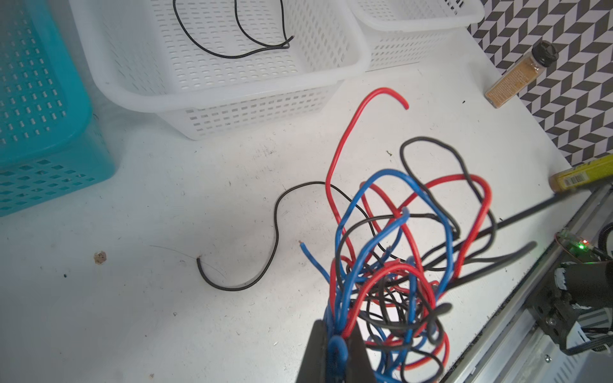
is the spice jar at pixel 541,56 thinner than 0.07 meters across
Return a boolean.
True

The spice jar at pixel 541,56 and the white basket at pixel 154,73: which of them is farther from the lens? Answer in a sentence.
Between the spice jar at pixel 541,56 and the white basket at pixel 154,73, the one lying at greater depth is the spice jar.

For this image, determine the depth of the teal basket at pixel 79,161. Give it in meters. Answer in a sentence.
The distance from the camera to the teal basket at pixel 79,161 is 0.196 meters.

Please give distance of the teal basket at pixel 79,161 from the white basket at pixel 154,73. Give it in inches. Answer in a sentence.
The Euclidean distance from the teal basket at pixel 79,161 to the white basket at pixel 154,73 measures 5.3 inches.

